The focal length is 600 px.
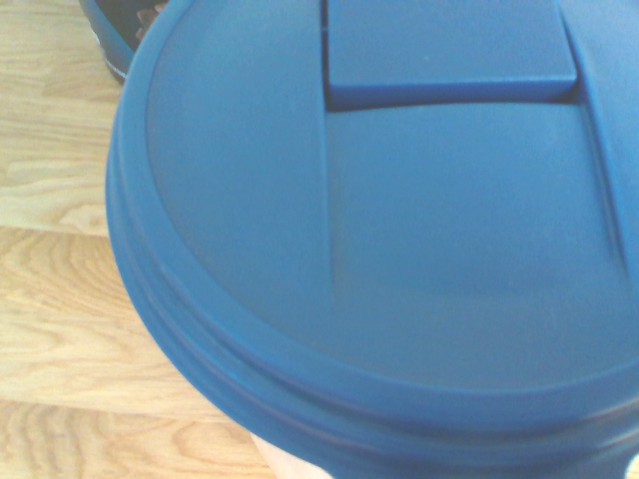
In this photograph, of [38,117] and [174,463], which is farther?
[38,117]

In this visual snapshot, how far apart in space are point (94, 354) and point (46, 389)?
0.093ft

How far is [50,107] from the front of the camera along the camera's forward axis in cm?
40.6

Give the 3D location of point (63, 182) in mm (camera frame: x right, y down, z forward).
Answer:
(-160, -32, 379)

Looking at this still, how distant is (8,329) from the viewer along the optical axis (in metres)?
0.333

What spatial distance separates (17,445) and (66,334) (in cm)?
5.9

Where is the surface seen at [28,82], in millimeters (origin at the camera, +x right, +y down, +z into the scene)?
(-199, -103, 417)

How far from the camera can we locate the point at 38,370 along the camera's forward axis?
0.322 metres

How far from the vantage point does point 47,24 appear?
0.443m

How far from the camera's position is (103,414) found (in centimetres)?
31.2

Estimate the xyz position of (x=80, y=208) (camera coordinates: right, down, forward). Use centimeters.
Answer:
(-14.6, -1.6, 37.0)

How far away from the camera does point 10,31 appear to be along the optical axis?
1.441 feet

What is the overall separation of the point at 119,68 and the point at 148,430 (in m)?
0.217

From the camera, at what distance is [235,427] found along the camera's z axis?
0.309 m

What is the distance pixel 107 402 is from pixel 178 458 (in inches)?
1.89

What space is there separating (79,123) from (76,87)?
3.1cm

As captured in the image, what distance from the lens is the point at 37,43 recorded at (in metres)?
0.433

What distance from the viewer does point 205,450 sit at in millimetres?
304
